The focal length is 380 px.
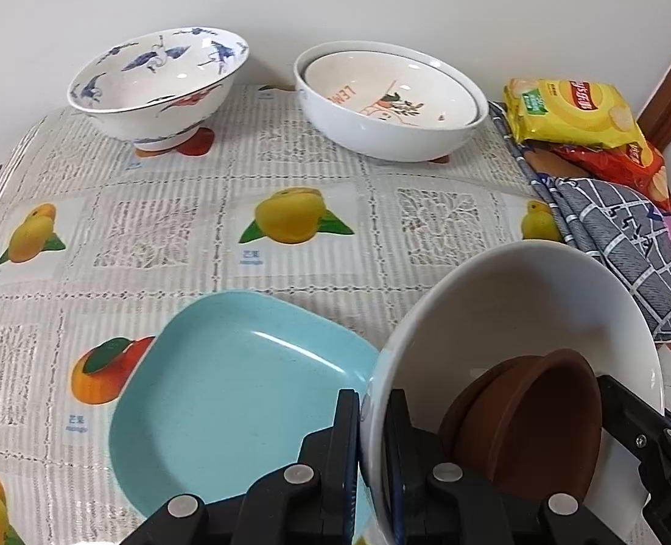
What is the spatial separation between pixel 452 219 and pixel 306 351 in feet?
0.597

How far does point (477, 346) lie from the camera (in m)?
0.129

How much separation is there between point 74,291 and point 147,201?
0.099 m

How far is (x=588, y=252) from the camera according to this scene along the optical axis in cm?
29.6

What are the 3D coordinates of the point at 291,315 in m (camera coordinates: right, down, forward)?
(-0.025, 0.024, 0.213)

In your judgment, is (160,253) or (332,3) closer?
(160,253)

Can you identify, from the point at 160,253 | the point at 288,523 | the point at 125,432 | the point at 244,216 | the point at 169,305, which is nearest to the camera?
the point at 288,523

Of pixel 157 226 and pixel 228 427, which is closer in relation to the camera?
pixel 228 427

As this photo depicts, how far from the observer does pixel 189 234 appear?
0.903ft

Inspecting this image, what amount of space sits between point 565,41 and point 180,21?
1.657ft

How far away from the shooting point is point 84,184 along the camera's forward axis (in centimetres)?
29.5

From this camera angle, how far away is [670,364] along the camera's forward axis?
266 mm

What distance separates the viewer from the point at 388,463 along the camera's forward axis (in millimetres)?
81

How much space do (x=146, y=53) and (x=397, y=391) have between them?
1.417 ft

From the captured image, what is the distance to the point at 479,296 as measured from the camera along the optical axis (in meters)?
0.125

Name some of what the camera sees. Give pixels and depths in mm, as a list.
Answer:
- big white bowl (394, 138): 295 mm
- lemon bowl (376, 95): 404 mm
- blue plate (230, 394): 205 mm
- table (181, 175): 312 mm

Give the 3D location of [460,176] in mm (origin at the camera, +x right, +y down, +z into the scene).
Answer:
(125, -99, 359)

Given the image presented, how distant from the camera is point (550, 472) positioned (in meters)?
0.105
